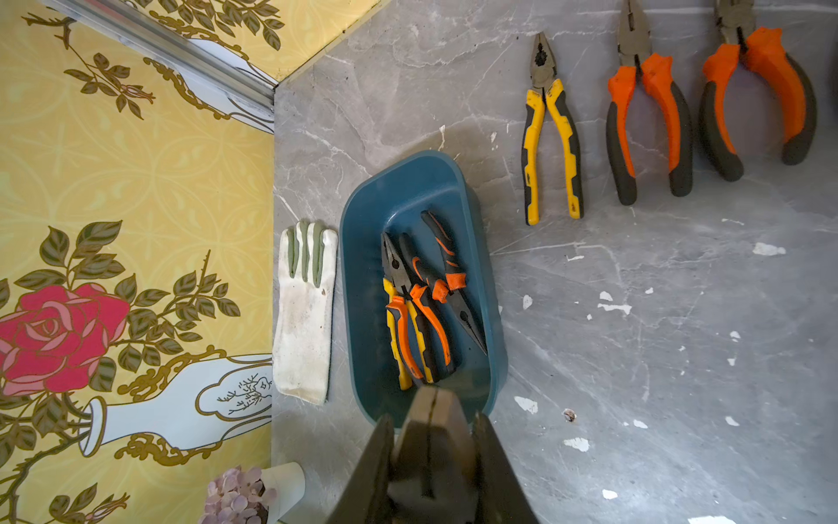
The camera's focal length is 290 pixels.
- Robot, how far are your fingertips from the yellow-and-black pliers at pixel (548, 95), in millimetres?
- Around 290 millimetres, I'd say.
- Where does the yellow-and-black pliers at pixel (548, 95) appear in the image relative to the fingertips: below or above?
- The yellow-and-black pliers at pixel (548, 95) appears above the fingertips in the image.
